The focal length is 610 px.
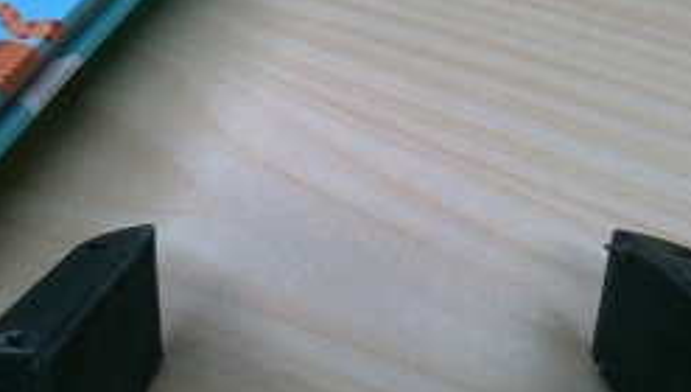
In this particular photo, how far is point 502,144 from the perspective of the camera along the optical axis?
12.6 centimetres

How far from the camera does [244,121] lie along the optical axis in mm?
127

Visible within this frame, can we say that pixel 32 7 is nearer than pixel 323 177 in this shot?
Yes

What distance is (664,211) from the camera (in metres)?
0.119

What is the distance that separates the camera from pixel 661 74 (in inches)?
5.44

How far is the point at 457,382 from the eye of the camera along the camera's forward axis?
100mm

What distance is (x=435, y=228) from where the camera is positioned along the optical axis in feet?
0.378

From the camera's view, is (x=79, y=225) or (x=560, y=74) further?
(x=560, y=74)

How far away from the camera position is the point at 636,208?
0.119m

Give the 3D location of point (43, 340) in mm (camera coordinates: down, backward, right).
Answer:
(14, -58, -30)

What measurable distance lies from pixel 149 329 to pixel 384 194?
0.054 meters

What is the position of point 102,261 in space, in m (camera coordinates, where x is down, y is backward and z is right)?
(0.008, -0.075, -0.031)

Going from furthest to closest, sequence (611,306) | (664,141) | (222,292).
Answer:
(664,141) > (222,292) > (611,306)

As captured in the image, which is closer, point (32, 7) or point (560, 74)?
point (32, 7)

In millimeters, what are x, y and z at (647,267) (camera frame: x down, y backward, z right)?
(9, -78, 38)

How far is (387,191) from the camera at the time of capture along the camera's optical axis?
11.9 cm

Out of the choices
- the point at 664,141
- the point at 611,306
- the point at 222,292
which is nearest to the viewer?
the point at 611,306

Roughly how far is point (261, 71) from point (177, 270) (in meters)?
0.050

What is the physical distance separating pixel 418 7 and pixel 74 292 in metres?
0.109

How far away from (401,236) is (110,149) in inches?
2.41

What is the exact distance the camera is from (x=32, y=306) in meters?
0.064

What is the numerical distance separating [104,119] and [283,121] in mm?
38

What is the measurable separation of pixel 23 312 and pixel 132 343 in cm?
1.7
